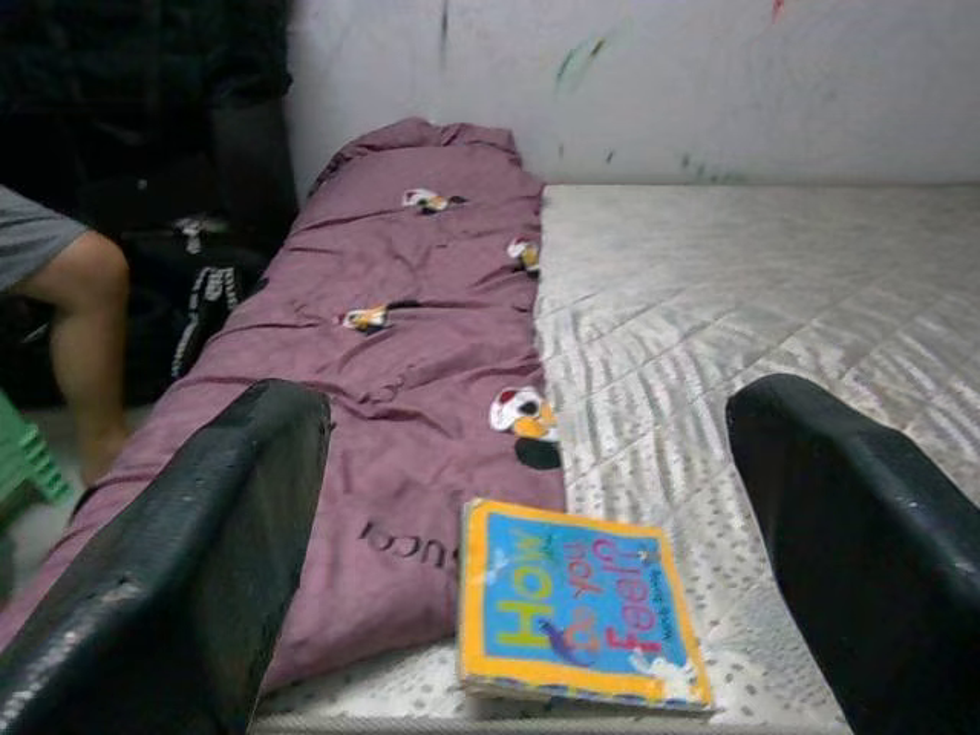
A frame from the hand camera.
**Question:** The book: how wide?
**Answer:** 17.9cm

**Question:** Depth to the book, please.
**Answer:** 46.4cm

